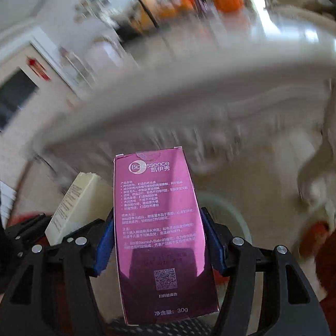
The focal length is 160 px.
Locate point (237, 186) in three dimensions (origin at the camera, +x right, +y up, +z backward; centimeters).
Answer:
(24.1, -6.2, -51.2)

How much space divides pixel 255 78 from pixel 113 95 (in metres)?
0.15

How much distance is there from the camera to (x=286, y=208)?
0.39m

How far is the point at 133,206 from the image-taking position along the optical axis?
101 millimetres

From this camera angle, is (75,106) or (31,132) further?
(31,132)

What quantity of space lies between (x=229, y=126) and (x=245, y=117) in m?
0.03

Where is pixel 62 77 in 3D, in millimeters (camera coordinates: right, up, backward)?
(-2315, 2033, -2500)

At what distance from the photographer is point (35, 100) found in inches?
80.08

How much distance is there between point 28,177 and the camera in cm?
174.5

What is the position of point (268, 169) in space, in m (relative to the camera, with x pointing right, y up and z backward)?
(0.362, -0.003, -0.485)

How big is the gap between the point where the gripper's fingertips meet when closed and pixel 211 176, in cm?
47.5

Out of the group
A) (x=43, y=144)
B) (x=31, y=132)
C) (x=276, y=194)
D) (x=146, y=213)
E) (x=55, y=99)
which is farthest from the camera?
(x=55, y=99)

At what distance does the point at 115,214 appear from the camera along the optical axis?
9.7cm

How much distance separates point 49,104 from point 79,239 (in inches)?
139.45

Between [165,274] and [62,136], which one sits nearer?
[165,274]

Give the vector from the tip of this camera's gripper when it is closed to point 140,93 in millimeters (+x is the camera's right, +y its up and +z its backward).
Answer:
(-19, 106, -3)

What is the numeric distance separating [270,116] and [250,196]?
1.184 ft

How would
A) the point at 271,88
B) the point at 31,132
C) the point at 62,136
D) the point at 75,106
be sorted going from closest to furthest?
the point at 271,88
the point at 75,106
the point at 62,136
the point at 31,132

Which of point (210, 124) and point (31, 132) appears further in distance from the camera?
point (31, 132)

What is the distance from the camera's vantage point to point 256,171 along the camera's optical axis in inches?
19.83

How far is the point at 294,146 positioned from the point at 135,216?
65.1 centimetres

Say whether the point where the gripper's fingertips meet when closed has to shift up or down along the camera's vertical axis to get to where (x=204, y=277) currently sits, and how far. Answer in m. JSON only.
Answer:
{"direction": "down", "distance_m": 0.025}

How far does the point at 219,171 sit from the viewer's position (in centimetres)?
56.9

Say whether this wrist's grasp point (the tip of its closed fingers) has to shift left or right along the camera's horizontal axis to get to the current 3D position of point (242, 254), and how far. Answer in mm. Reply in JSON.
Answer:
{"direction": "right", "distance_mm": 44}

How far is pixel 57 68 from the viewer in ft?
7.60

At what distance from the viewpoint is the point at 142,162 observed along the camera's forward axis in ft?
0.41

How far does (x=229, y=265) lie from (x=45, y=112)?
11.499ft
